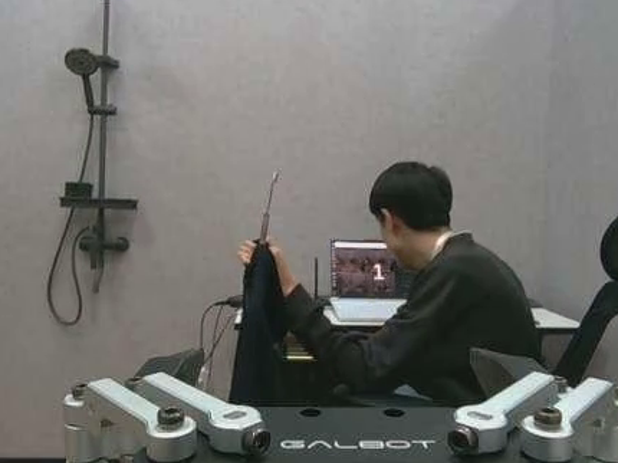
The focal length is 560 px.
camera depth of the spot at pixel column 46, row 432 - 2299 mm
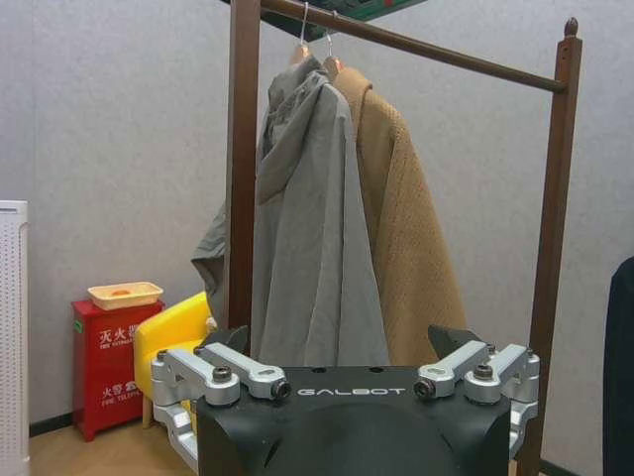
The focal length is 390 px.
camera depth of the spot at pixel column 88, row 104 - 1761 mm
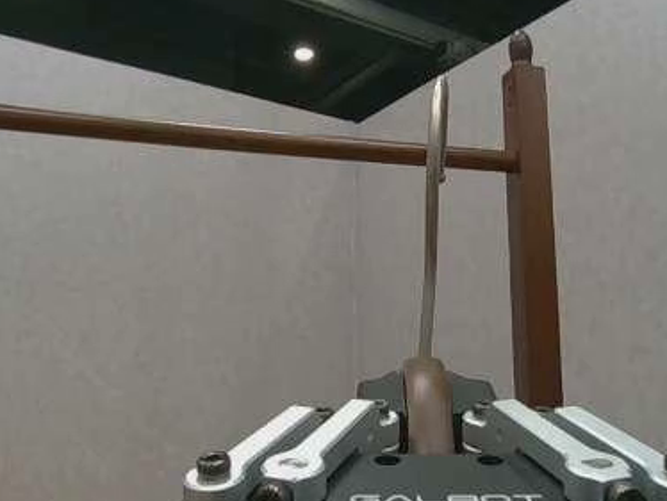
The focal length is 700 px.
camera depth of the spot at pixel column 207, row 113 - 2382 mm
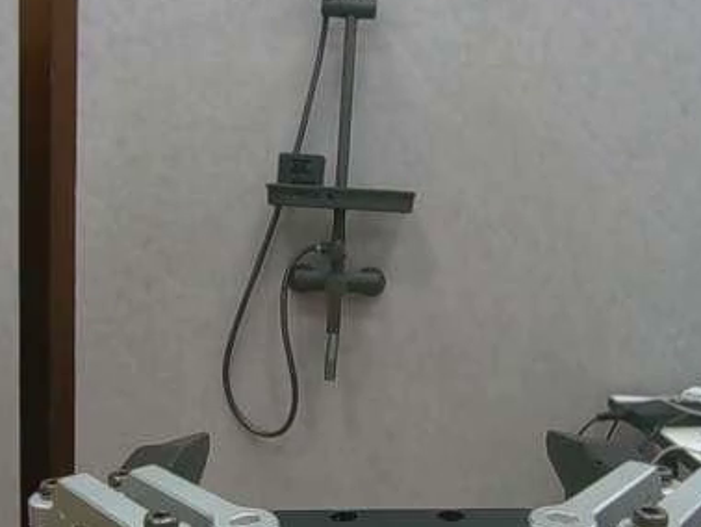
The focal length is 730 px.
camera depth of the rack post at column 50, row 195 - 661 mm
